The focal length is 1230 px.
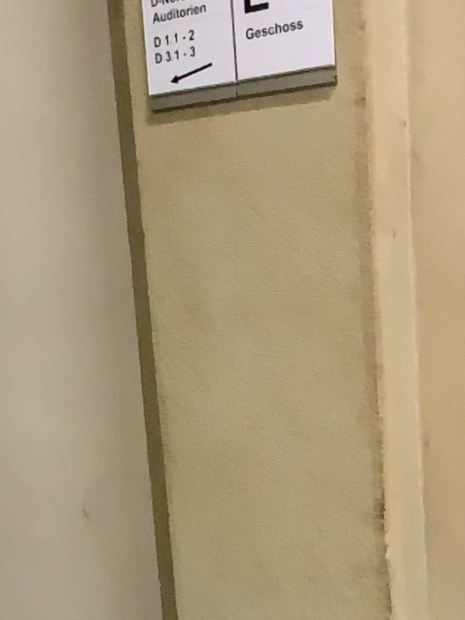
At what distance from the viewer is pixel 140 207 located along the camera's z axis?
258 cm

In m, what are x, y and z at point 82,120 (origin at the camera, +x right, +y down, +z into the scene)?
(-0.37, -0.46, 3.07)

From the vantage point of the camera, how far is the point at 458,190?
2.37m

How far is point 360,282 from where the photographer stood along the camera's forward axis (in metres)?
2.33

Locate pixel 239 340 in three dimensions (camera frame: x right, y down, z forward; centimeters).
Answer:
(1, 6, 248)

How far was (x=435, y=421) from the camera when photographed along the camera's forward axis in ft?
7.97

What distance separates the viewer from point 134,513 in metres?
3.14

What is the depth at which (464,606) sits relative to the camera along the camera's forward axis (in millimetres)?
2432

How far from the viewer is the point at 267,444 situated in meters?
2.47

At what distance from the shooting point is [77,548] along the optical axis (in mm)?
3276

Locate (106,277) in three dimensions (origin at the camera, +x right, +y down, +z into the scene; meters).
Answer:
(-0.32, -0.08, 3.13)

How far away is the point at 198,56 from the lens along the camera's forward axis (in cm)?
244
